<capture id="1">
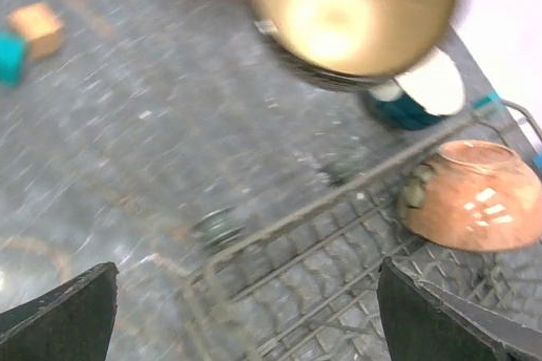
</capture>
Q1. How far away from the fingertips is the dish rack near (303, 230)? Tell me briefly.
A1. 26.1 centimetres.

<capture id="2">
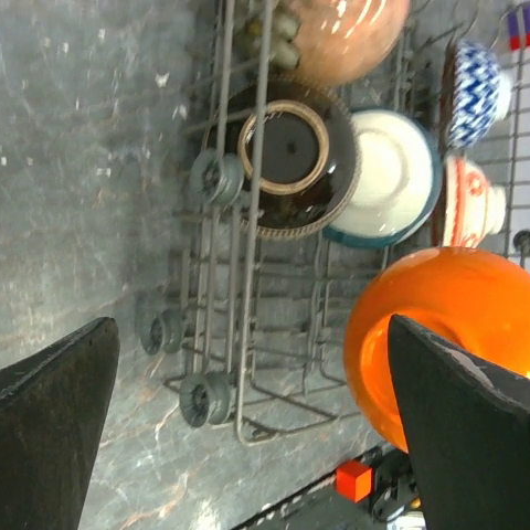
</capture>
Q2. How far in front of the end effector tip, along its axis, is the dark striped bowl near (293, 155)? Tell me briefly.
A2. Around 14.9 centimetres to go.

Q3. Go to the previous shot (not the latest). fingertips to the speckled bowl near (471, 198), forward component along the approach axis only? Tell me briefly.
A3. 16.9 centimetres from the fingertips.

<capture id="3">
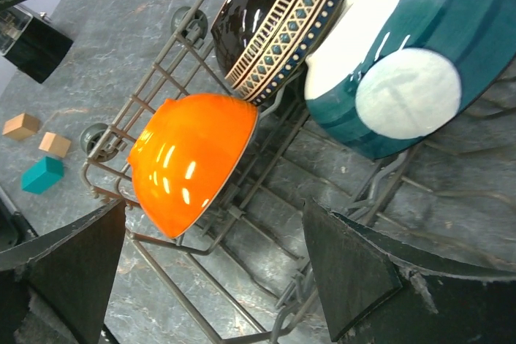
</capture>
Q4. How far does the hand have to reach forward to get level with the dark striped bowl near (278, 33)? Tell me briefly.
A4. About 10.5 centimetres, forward only.

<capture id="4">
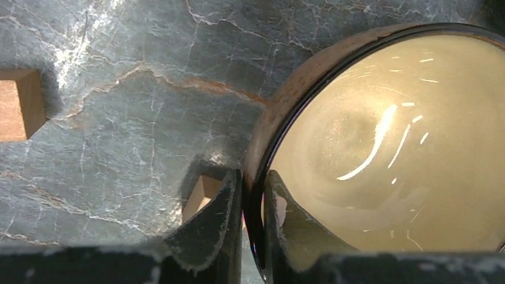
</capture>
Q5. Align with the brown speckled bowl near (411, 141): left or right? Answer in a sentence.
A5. I'd say right.

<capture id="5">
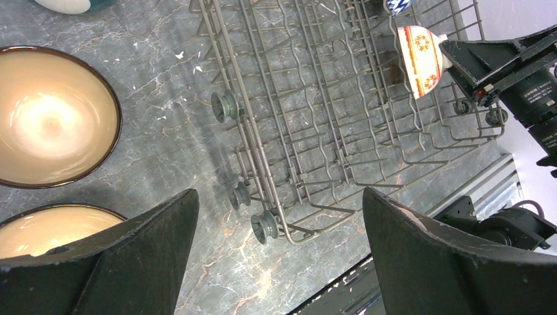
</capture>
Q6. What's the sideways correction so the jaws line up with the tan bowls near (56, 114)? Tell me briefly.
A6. Something like 20.9 centimetres left.

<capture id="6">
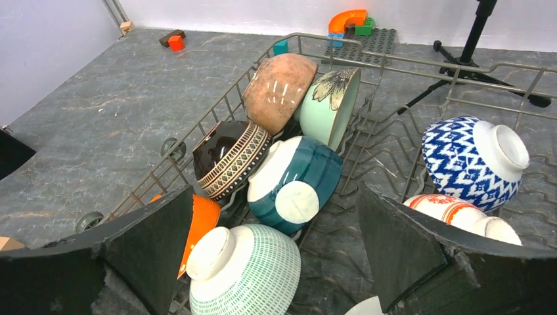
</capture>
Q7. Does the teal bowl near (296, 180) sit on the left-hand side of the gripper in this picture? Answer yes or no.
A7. no

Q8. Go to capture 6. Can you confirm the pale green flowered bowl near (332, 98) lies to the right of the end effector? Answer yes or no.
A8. yes

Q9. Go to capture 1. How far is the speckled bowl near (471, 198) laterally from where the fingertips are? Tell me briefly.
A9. Best guess: 18.3 centimetres right.

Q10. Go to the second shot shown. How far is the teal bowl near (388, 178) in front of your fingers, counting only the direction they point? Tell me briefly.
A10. About 18.3 centimetres.

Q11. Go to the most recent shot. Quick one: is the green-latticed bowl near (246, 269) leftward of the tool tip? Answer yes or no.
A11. yes

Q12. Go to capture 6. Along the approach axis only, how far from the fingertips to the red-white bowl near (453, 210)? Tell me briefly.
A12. 3.4 centimetres in the pointing direction.

